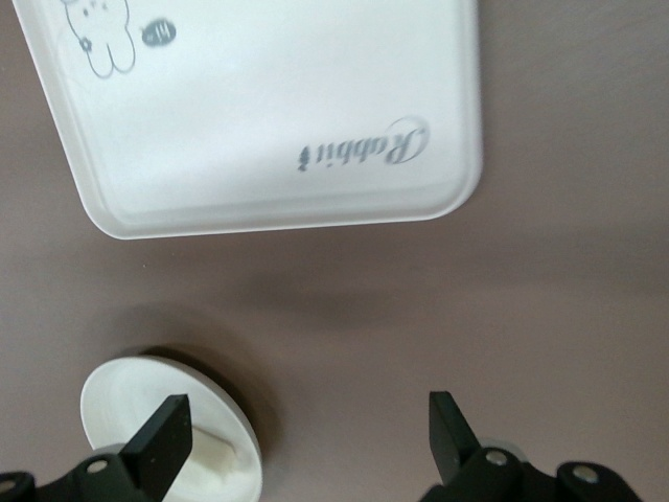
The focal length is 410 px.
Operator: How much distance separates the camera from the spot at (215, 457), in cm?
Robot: 37.9 centimetres
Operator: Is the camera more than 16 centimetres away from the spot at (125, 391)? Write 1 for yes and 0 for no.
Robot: 1
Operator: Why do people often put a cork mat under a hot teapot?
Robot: To protect the table from heat
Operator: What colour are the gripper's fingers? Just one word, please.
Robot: Black
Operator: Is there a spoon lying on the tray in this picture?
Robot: No, none visible
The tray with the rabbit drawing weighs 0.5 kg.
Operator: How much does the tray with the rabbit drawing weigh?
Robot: The tray weighs 0.5 kg.
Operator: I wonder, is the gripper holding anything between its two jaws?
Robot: Nothing between the jaws
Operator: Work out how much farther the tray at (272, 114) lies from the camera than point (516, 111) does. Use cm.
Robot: 3.6 centimetres
